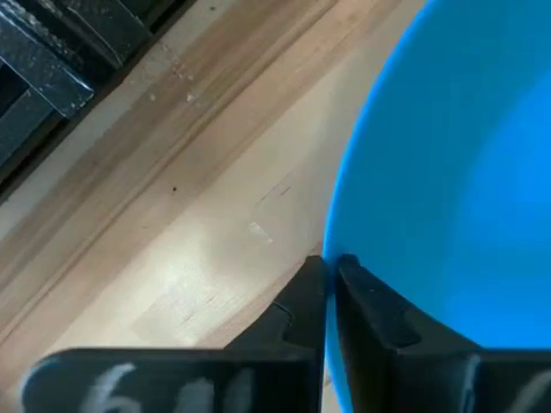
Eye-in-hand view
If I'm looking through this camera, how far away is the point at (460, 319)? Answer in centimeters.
Roughly 12.1 centimeters from the viewpoint.
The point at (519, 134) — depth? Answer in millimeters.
Approximately 105 millimeters.
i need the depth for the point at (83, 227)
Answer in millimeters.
It's about 111 millimeters away.
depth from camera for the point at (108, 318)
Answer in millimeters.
Its depth is about 118 millimeters.
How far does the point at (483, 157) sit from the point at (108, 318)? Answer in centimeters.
Somewhere around 12.5 centimeters.
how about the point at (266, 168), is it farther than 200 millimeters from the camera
no
